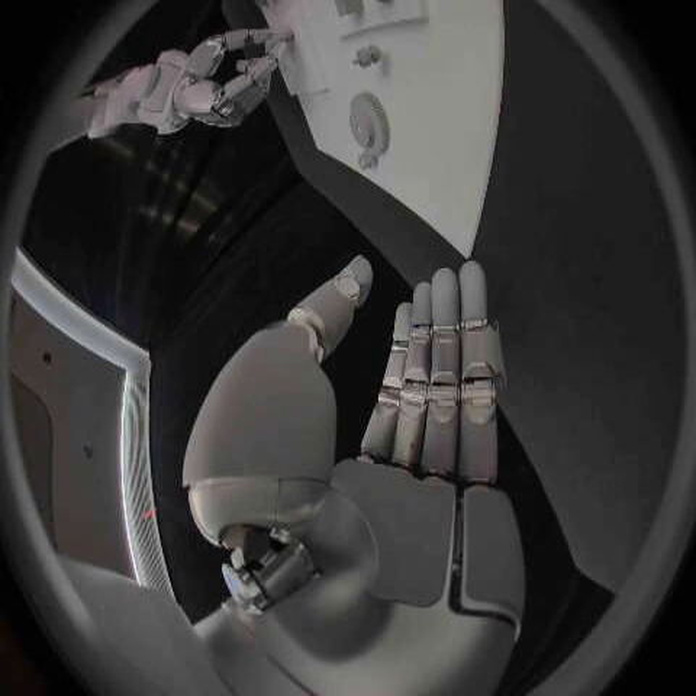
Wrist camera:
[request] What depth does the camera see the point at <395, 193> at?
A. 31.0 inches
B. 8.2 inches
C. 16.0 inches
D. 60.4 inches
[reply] B
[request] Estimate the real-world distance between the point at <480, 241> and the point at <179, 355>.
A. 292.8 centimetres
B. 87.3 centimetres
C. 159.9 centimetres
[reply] C
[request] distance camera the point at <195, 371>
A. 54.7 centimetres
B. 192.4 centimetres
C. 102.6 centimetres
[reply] C
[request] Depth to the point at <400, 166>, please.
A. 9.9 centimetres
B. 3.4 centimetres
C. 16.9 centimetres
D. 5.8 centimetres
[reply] C
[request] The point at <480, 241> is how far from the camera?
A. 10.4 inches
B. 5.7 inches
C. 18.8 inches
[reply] B
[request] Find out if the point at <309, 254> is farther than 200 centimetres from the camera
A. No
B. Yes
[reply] A
